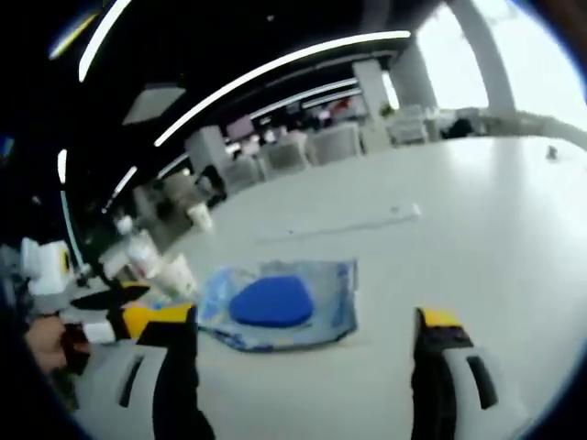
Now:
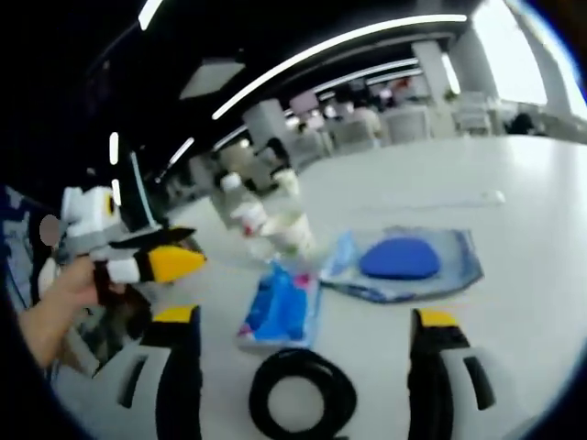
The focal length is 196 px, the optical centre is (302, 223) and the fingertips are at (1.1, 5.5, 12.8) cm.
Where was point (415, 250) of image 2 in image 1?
[285, 291]
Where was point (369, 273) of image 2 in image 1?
[236, 318]
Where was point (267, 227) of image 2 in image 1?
[153, 270]
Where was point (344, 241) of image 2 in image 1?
[218, 281]
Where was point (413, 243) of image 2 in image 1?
[285, 282]
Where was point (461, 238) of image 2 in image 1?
[344, 273]
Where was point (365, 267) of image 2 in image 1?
[233, 311]
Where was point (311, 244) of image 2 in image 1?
[192, 285]
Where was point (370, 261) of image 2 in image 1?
[238, 304]
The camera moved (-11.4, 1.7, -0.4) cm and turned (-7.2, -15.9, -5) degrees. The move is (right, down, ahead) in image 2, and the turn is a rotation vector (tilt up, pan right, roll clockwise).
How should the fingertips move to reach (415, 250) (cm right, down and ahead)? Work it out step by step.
Match in image 1: (285, 291)
Lens distortion: too large to triangulate
Depth by eye ≈ 22.9 cm
Right of the camera ≈ 15.1 cm
Down from the camera ≈ 3.6 cm
From the fingertips = (right, down, depth) - fingertips = (15.1, 3.6, 22.9) - (1.1, 5.5, 12.8) = (14.0, -1.9, 10.1) cm
Between the fingers? no
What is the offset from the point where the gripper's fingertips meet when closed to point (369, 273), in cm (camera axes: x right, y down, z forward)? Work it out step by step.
Match in image 1: (236, 318)
Lens distortion: too large to triangulate
Depth by eye ≈ 23.6 cm
Right of the camera ≈ 8.7 cm
Down from the camera ≈ 6.4 cm
From the fingertips = (right, down, depth) - fingertips = (8.7, 6.4, 23.6) - (1.1, 5.5, 12.8) = (7.6, 0.9, 10.8) cm
Between the fingers? no
